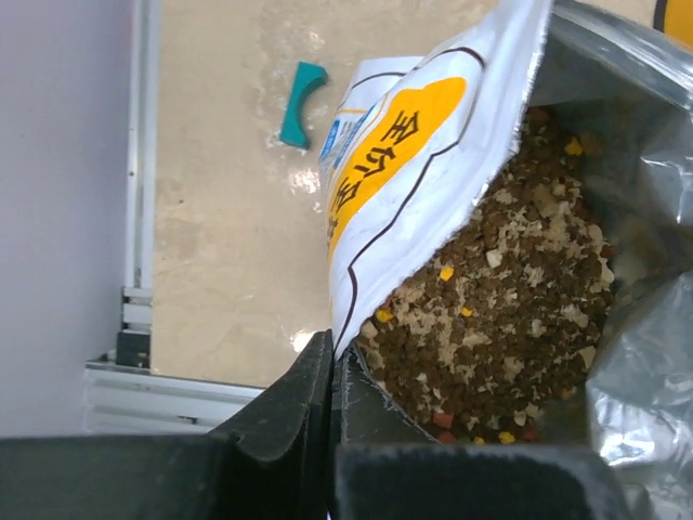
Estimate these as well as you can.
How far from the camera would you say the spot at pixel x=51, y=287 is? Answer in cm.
about 45 centimeters
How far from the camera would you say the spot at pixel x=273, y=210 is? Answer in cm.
about 47 centimeters
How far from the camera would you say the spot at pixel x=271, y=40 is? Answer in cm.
about 46 centimeters
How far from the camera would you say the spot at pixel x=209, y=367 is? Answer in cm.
about 50 centimeters
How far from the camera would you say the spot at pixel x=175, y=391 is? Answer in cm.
about 50 centimeters
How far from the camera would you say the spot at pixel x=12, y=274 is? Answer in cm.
about 41 centimeters
